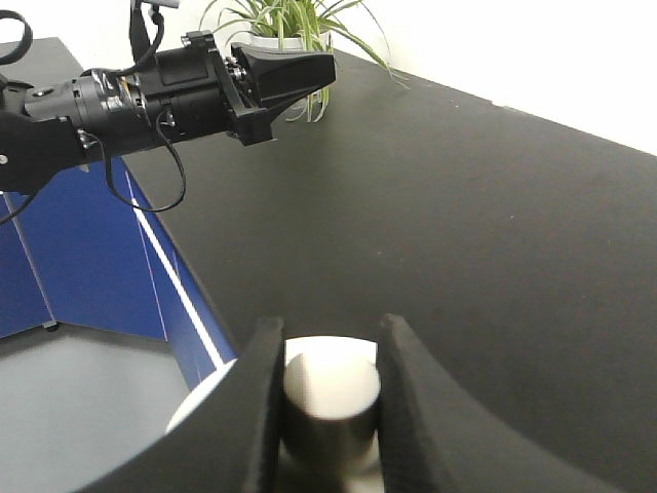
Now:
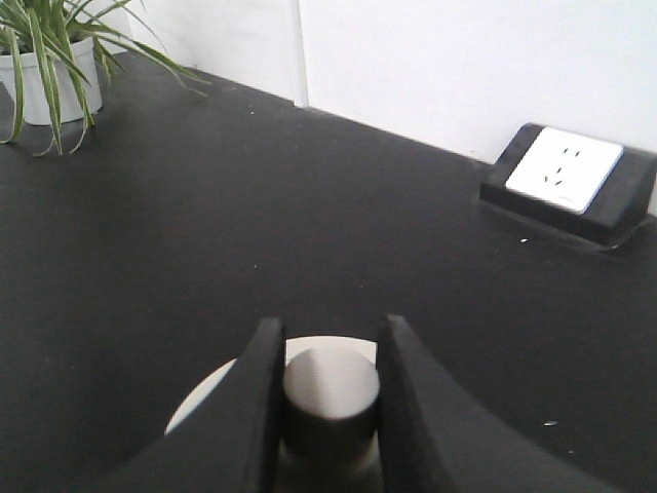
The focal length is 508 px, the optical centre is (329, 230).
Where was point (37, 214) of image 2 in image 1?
[315, 161]
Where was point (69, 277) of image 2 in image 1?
[366, 206]
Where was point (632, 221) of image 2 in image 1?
out of view
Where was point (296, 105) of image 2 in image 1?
[494, 104]
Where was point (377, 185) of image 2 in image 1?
[590, 174]
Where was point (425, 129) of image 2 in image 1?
[625, 135]
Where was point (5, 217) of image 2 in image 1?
[291, 160]
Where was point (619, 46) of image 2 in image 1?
out of view
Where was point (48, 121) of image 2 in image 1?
hidden
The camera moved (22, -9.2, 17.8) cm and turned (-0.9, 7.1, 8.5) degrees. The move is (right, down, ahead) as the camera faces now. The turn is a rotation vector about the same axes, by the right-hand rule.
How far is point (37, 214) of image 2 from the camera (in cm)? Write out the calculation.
Match in image 1: (315, 161)
Lens distortion: small
Without the rotation = (315, 161) rotated by (0.9, -7.1, -8.5) degrees = (241, 160)
Shift in x = 241 - 37 = 204 px
Pixels from centre = 241 - 329 = -88 px
Depth = (focal length · move right - pixels from centre · move ahead) / shift = (508 · 22 - (-88) · 17.8) / 204 = (11176 - (-1566.4)) / 204 = 12742.4 / 204 = 62.5 cm
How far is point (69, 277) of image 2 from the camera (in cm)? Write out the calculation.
Match in image 1: (366, 206)
Lens distortion: small
Without the rotation = (366, 206) rotated by (0.9, -7.1, -8.5) degrees = (299, 197)
Shift in x = 299 - 69 = 230 px
Pixels from centre = 299 - 329 = -30 px
Depth = (focal length · move right - pixels from centre · move ahead) / shift = (508 · 22 - (-30) · 17.8) / 230 = (11176 - (-534)) / 230 = 11710 / 230 = 50.9 cm
